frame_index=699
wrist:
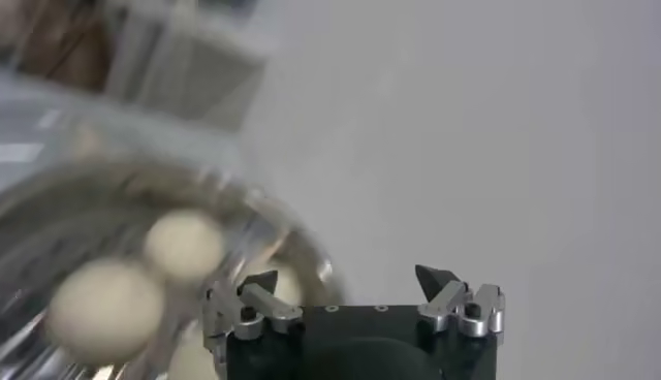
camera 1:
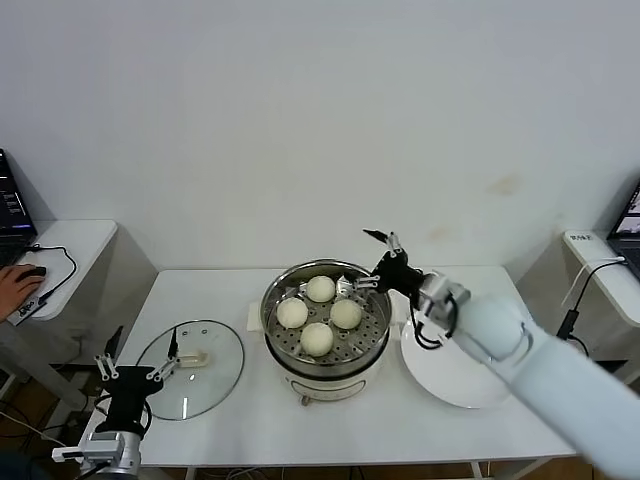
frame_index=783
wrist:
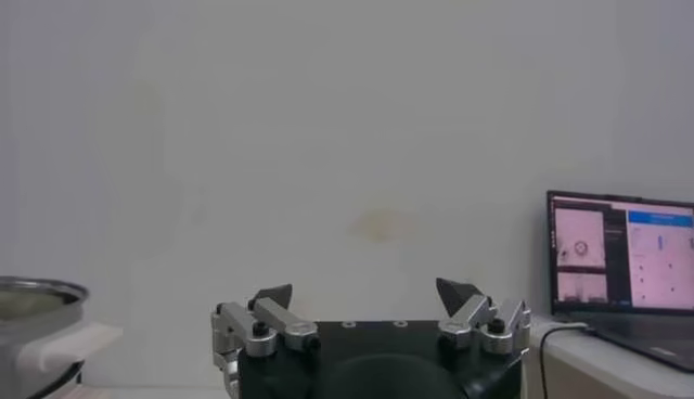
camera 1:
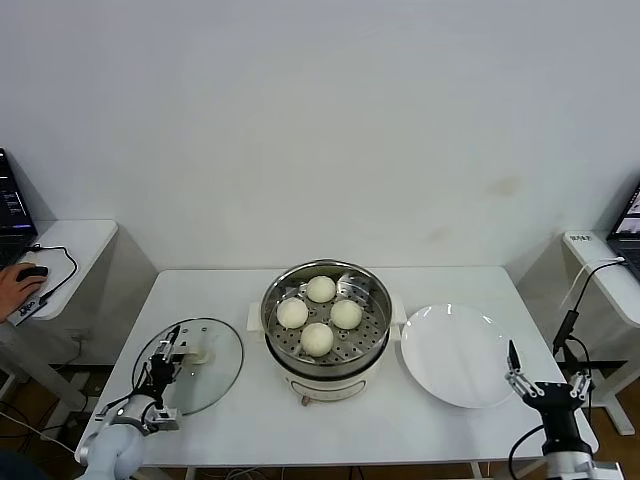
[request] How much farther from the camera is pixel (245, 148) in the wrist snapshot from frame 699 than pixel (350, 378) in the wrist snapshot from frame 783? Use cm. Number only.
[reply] 77.1
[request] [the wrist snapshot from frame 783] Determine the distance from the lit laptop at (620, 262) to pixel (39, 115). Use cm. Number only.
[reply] 117.7
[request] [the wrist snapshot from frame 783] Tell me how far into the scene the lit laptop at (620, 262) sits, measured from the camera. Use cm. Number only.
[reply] 73.0
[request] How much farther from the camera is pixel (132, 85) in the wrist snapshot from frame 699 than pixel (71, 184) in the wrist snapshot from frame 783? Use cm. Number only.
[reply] 70.6
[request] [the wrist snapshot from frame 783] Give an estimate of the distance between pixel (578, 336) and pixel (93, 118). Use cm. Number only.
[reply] 94.4
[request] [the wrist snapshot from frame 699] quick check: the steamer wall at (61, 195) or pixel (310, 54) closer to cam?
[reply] steamer wall at (61, 195)
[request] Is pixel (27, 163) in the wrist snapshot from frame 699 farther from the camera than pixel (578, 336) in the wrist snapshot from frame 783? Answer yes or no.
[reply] No.
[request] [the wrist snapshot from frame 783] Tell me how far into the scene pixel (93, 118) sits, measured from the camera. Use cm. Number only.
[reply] 67.2
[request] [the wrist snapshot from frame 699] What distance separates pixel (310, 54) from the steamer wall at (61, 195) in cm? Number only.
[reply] 61.6
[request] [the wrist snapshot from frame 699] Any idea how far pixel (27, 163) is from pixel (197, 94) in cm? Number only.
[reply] 70.3
